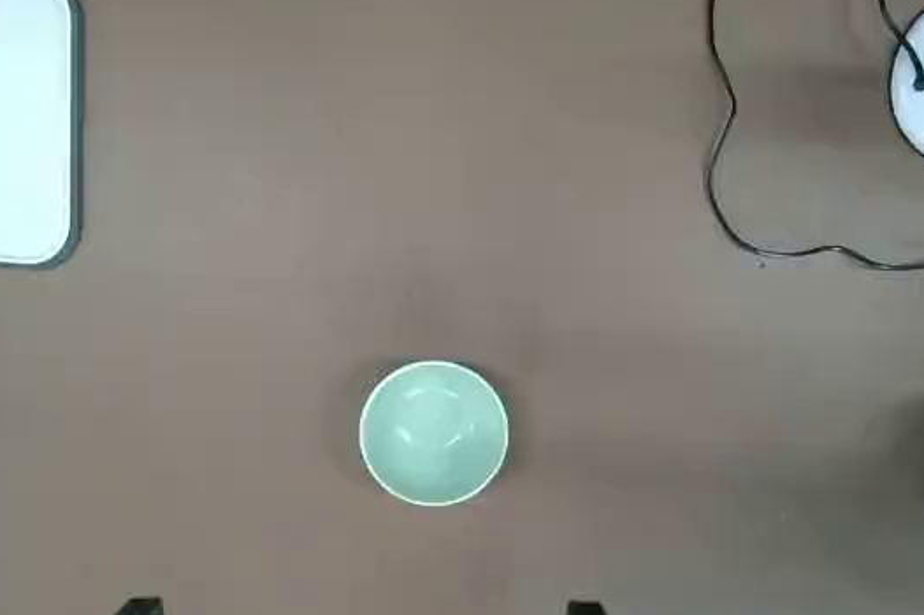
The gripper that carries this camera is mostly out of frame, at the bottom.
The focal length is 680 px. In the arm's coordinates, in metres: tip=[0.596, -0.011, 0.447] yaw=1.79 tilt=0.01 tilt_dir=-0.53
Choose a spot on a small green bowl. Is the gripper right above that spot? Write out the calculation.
Small green bowl: pixel (434, 420)
Going straight down, the gripper lands at: (408, 381)
Offset right in the image ~ 0.023 m
Offset up in the image ~ -0.036 m
Image right, in the arm's axes = (cos(yaw), sin(yaw)) = (cos(1.79), sin(1.79)) = (-0.217, 0.976)
Image up, in the arm's axes = (-sin(yaw), cos(yaw)) = (-0.976, -0.217)
Move = offset right * image right + offset up * image up = 0.023 * (-0.217, 0.976) + (-0.036) * (-0.976, -0.217) = (0.030, 0.030) m
Goal = tip + move = (0.596, -0.011) + (0.030, 0.030) = (0.626, 0.019) m
Length of the move = sqrt(0.030**2 + 0.030**2) = 0.042 m
Lined up (within 0.02 m)? 0.042 >= 0.02, so no
